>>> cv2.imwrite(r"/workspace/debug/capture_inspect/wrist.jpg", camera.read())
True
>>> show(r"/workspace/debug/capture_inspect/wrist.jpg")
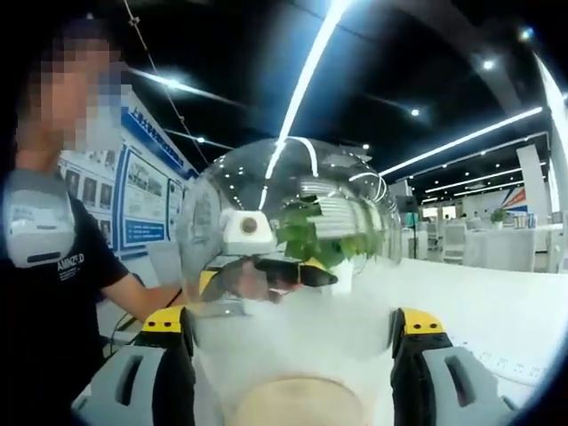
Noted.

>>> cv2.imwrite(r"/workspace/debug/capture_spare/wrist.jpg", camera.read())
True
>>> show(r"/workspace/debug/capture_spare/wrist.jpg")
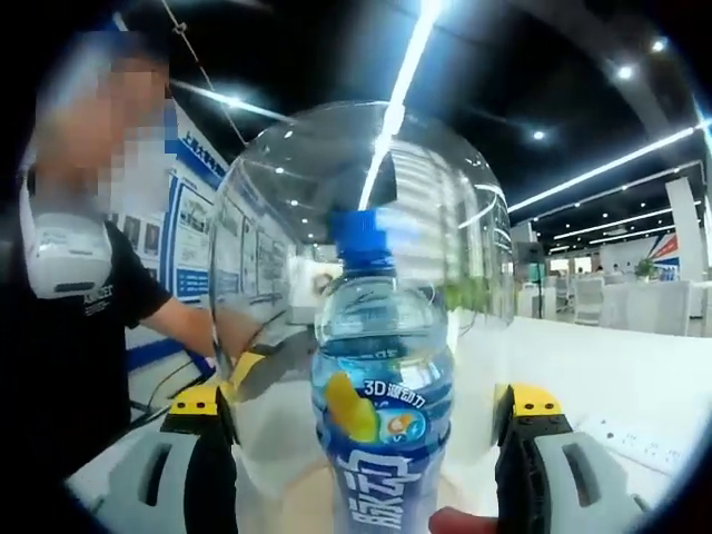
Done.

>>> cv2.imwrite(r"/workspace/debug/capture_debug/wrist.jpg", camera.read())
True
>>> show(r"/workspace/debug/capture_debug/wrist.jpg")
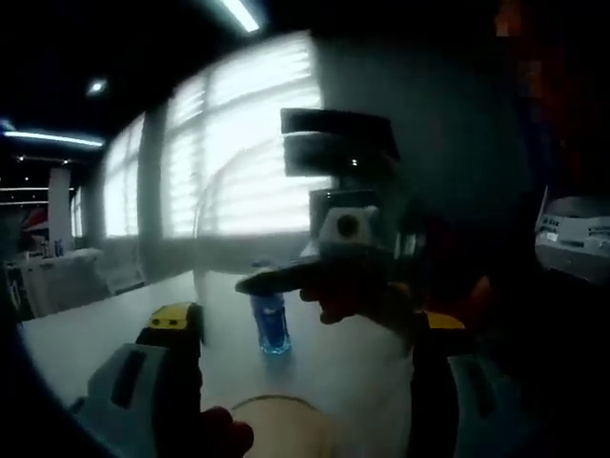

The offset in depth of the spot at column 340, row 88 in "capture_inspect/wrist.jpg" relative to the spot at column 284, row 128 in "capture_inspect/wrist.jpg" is -2.4 ft.
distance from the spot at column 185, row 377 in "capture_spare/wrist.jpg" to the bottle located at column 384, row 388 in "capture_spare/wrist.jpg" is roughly 7.4 ft
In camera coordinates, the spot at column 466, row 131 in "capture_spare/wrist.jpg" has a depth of 7.8 ft.
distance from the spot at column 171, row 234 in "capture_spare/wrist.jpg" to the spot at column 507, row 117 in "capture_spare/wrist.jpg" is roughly 12.1 ft
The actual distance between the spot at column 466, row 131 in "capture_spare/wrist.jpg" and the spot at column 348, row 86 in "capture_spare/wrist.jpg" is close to 5.1 ft.
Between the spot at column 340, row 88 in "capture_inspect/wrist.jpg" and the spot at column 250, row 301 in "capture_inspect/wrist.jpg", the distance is 9.4 ft.
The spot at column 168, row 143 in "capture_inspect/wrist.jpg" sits 8.5 ft from the camera.
